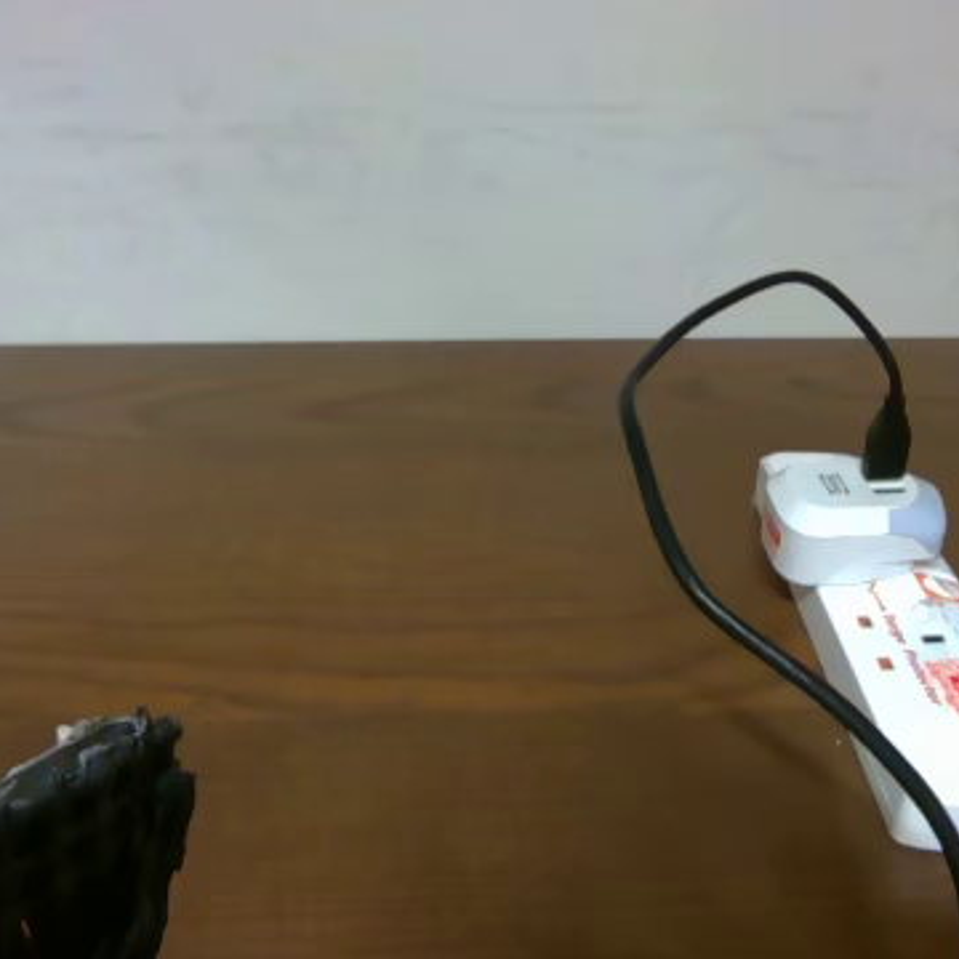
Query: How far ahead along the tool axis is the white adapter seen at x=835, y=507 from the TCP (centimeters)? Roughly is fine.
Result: 23 centimeters
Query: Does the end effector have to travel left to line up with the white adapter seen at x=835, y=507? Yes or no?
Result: No
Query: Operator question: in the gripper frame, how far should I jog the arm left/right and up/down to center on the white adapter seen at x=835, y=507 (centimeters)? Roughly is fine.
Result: 10 centimeters to the right / 8 centimeters down
